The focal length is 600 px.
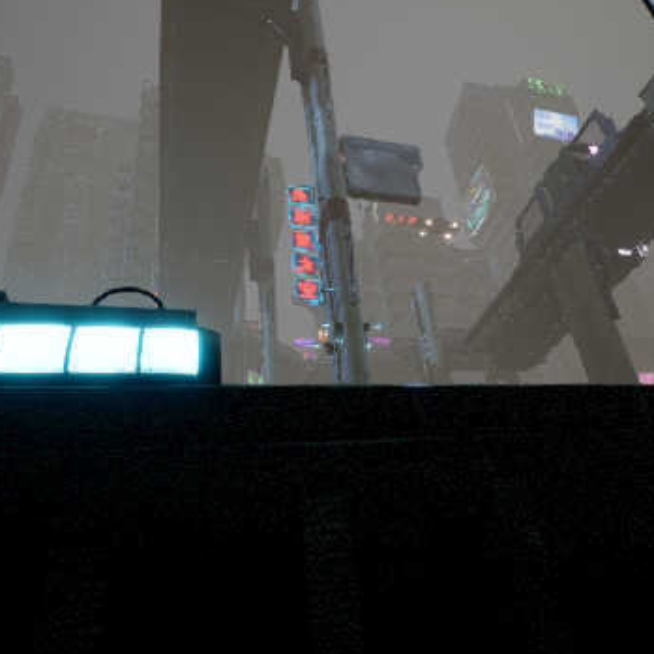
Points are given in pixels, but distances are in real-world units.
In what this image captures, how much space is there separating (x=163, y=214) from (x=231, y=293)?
9786 millimetres

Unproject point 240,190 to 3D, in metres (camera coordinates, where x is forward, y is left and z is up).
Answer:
(39.81, 5.23, 8.84)

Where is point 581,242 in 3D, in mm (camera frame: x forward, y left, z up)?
(24999, -11343, 3720)

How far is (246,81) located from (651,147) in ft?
69.0

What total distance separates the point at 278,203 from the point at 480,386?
79569mm

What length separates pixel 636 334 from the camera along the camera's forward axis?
7247 centimetres

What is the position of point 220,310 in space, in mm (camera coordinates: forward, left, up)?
(51610, 8357, 1428)

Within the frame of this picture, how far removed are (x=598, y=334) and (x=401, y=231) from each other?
53.9 metres

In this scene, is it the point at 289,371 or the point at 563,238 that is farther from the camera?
the point at 289,371

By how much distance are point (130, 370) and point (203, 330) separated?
40cm

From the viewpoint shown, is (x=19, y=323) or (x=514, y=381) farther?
(x=514, y=381)

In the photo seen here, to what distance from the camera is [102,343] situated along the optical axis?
2.92m

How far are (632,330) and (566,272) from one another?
56.5 metres

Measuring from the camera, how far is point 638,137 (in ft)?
74.2

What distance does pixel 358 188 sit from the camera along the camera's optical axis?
24.8m

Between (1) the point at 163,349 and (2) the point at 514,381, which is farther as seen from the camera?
(2) the point at 514,381

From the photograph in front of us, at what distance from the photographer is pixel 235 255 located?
45567 mm

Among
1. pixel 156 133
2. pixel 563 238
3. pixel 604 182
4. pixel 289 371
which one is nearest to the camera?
pixel 604 182

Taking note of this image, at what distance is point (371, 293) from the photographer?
2852 inches

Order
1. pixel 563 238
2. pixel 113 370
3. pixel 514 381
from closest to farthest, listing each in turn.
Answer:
1. pixel 113 370
2. pixel 563 238
3. pixel 514 381

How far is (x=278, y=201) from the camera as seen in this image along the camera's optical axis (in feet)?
266

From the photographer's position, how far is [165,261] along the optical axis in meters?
46.3

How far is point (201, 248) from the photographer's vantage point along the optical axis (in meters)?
44.6
